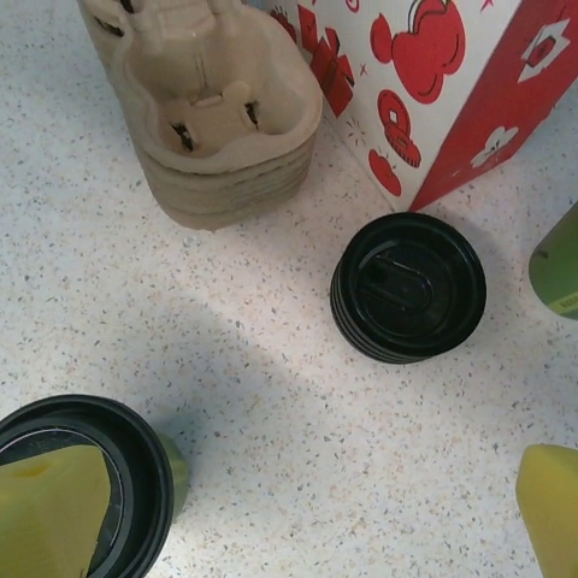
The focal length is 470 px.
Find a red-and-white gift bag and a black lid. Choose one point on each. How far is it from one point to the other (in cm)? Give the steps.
Red-and-white gift bag: at (437, 87), depth ≈ 24.4 cm
Black lid: at (407, 298), depth ≈ 29.4 cm
Gap in the image plane ≈ 11.0 cm
Depth gap = 29.4 - 24.4 = 5.0 cm
Straight-line distance = sqrt(gap in the image plane^2 + depth gap^2) = sqrt(11.0^2 + 5.0^2) = 12.1 cm
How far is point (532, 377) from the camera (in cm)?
32.1
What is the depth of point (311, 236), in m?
0.349
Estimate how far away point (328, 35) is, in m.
0.316
